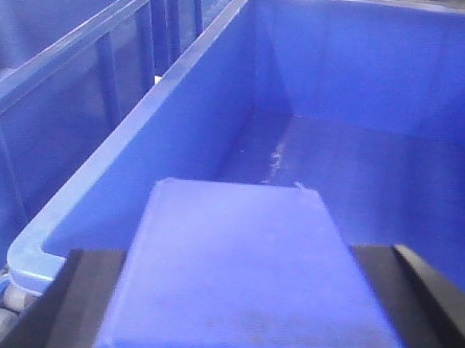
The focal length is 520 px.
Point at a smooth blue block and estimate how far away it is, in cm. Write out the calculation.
Location: (242, 285)
Edges: (113, 294), (373, 294)
Size in the image = 373 - 113 = 260 px
Physical size ~ 3.8 cm
Distance from the camera = focal length * physical size / size in the image = 520 * 3.8 / 260 = 7.6 cm
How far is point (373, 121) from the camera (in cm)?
66.9
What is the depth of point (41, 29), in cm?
77.1
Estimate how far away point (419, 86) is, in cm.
62.9
